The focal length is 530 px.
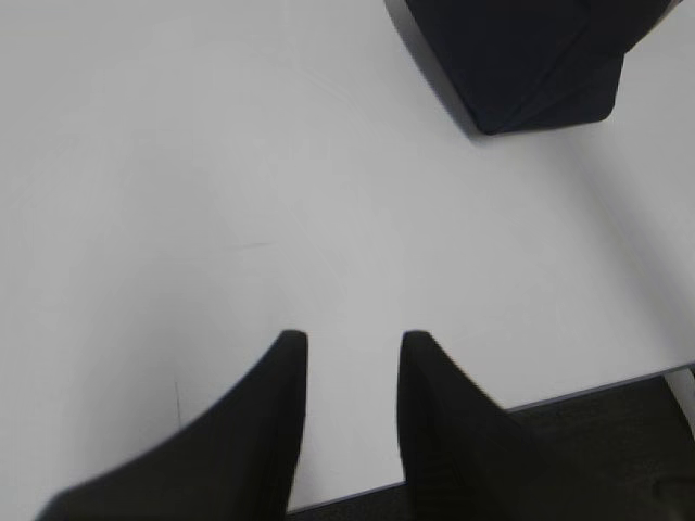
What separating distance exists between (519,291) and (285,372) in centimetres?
33.8

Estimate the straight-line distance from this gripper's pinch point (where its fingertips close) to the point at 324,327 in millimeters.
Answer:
269

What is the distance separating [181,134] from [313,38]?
6.75 inches

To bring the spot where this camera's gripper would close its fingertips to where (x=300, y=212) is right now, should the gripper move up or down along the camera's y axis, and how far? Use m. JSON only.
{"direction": "up", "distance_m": 0.057}

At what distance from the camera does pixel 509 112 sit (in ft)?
1.480

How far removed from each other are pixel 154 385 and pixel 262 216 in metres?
0.151

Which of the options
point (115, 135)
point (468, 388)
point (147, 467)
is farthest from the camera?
point (115, 135)

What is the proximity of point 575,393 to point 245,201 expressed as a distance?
286 mm

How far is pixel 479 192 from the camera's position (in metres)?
0.448

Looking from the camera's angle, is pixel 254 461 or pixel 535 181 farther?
pixel 535 181

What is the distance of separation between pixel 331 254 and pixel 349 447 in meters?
0.143

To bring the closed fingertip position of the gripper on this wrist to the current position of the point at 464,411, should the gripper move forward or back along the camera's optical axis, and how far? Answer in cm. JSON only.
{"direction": "back", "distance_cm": 3.7}

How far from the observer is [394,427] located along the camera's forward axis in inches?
13.89

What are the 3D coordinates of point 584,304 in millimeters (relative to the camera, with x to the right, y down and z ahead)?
(174, 46, 395)

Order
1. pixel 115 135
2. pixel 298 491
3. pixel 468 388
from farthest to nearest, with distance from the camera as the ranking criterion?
pixel 115 135, pixel 298 491, pixel 468 388

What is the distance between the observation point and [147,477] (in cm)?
6.2

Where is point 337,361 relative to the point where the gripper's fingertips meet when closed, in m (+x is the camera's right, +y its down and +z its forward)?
(-0.009, 0.052, 0.254)

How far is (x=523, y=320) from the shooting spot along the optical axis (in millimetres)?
389

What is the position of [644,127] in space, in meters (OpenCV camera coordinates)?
(0.265, -0.102, 0.481)

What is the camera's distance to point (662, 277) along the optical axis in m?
0.405

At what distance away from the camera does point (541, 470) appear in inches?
2.65

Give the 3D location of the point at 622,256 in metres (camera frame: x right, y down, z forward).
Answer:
(0.212, 0.011, 0.415)

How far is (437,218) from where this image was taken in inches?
17.11

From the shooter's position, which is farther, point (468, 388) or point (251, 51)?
point (251, 51)

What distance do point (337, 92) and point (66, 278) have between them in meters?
0.282

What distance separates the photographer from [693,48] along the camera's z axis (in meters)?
0.533

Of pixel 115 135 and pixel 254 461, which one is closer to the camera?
pixel 254 461
